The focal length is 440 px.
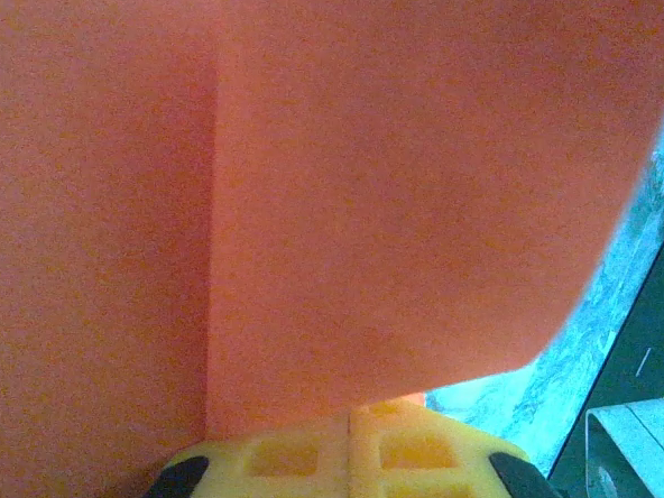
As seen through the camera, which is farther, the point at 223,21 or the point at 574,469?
the point at 574,469

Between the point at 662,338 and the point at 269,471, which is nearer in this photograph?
the point at 269,471

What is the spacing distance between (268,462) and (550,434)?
0.270 metres

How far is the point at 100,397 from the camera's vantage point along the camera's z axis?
5.4 centimetres

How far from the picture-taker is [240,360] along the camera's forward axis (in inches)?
2.50

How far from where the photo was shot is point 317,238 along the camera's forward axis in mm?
59

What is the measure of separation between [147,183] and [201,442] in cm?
4.2

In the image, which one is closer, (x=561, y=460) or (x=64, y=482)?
(x=64, y=482)

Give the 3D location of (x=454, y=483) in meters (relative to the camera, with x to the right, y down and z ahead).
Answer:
(0.016, 0.031, 0.057)

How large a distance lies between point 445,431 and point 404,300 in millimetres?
22

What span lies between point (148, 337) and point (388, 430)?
4.0cm

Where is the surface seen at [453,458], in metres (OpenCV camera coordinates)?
(0.018, 0.030, 0.063)

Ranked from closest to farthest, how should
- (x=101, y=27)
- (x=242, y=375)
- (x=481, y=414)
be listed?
(x=101, y=27), (x=242, y=375), (x=481, y=414)

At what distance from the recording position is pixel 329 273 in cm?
6.1

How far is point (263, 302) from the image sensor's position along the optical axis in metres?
0.061

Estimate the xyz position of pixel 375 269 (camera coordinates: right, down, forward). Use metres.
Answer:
(0.006, 0.003, 0.063)

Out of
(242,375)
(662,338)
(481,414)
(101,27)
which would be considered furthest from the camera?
(662,338)

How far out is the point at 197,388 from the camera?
0.063 m

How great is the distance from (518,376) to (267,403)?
146 millimetres

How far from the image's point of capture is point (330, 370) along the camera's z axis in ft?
0.223

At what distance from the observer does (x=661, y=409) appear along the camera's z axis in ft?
0.390

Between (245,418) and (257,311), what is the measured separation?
0.064ft

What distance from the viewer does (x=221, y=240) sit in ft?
0.183
